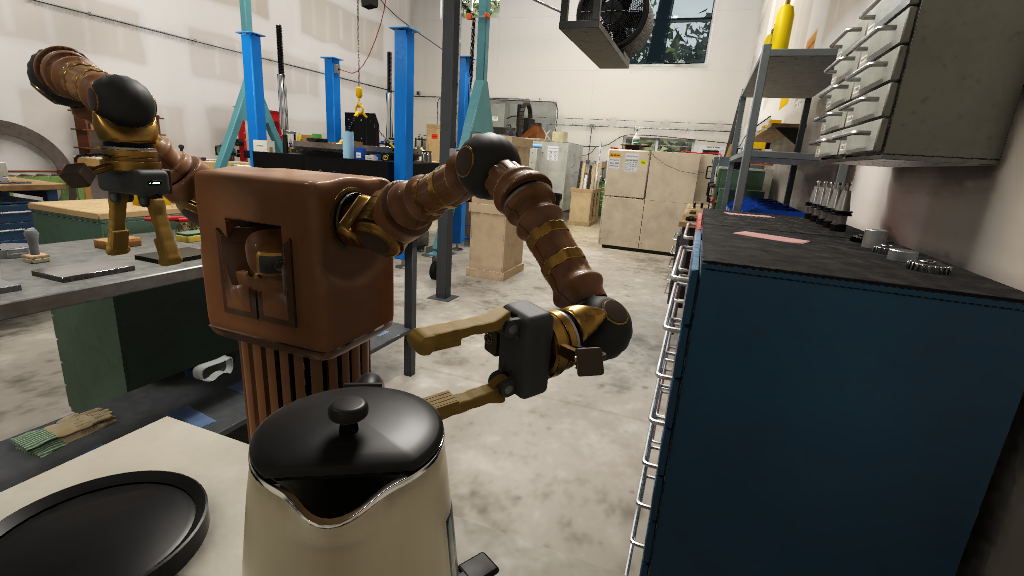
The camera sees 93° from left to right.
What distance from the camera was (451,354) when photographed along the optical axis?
318.7cm

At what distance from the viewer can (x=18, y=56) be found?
18.870 feet

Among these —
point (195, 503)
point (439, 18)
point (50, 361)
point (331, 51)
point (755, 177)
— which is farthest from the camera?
point (439, 18)

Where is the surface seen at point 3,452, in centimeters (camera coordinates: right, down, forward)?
(-156.5, 50.6, 148.8)

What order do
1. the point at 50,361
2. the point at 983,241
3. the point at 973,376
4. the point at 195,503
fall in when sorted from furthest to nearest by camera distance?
1. the point at 50,361
2. the point at 983,241
3. the point at 973,376
4. the point at 195,503

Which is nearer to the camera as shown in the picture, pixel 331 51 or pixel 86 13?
pixel 86 13

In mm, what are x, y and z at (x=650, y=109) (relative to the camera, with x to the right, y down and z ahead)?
(3224, -4155, 11256)

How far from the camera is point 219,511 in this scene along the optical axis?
1.660 ft

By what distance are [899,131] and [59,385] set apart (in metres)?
3.59

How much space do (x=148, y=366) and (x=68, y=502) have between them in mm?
1843

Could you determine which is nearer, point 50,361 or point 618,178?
point 50,361

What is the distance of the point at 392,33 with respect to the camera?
1212.9 centimetres

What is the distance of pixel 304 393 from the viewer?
40.09 inches

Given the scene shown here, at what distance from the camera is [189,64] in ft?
24.98

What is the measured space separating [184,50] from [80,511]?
9306 millimetres

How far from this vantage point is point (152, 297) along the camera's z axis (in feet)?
6.44

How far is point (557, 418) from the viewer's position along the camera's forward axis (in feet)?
8.15

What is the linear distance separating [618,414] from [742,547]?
4.944 feet

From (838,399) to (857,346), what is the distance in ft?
0.36

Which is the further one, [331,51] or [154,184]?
[331,51]

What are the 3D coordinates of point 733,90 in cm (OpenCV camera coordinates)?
(484.3, -431.9, 1057.4)

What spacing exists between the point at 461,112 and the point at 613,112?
6535 millimetres

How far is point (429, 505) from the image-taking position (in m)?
0.29
